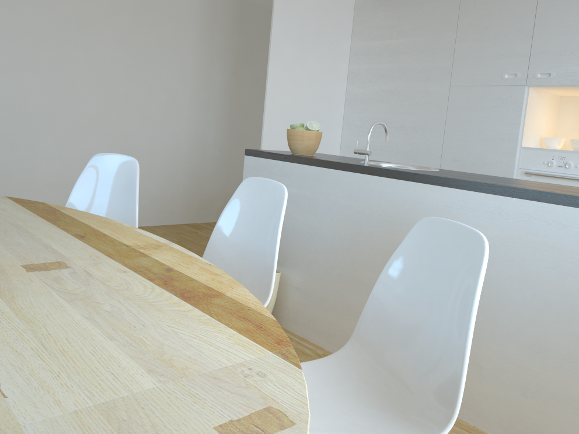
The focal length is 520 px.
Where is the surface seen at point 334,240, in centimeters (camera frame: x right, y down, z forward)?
(22, 12, 258)

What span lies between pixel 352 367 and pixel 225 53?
4.67 m

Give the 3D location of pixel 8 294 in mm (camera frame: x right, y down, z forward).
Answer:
(-527, 146, 983)

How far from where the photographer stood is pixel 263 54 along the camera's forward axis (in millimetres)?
5778

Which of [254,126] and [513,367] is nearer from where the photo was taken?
[513,367]

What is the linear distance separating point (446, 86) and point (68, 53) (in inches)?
126

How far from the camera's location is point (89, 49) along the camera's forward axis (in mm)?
4511

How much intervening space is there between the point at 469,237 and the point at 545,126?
318 centimetres

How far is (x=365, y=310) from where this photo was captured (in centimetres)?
143

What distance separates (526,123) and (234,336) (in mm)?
3406

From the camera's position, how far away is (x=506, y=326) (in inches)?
76.7

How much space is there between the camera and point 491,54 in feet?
12.3

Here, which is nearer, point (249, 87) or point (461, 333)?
point (461, 333)

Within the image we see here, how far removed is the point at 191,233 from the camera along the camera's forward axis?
5.07 meters

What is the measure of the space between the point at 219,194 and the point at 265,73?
1494mm

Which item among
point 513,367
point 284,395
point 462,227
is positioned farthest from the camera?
point 513,367

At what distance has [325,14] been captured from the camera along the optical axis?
14.7 ft

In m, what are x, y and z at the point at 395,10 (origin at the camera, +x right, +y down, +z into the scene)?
(0.92, -1.79, 4.37)

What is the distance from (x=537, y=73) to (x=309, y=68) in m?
1.84

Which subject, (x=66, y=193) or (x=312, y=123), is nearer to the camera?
(x=312, y=123)

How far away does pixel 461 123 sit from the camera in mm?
3977

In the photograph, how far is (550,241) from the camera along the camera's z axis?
5.95 ft

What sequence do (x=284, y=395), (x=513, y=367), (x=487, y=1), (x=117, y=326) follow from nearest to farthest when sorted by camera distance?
(x=284, y=395)
(x=117, y=326)
(x=513, y=367)
(x=487, y=1)
